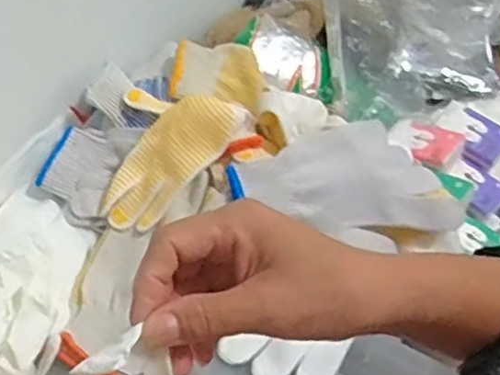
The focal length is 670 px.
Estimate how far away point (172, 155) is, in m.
0.626
